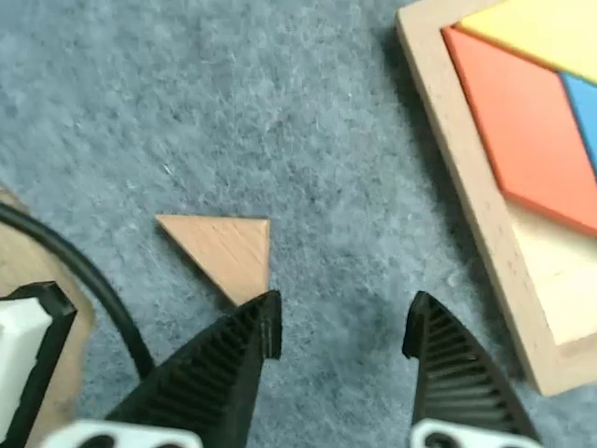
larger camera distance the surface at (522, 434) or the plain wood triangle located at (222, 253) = plain wood triangle located at (222, 253)
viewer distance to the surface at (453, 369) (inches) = 3.6
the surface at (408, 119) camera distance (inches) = 5.1
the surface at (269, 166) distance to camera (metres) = 0.131
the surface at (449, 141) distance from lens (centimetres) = 12.0
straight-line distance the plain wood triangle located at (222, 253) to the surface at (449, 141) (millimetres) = 74
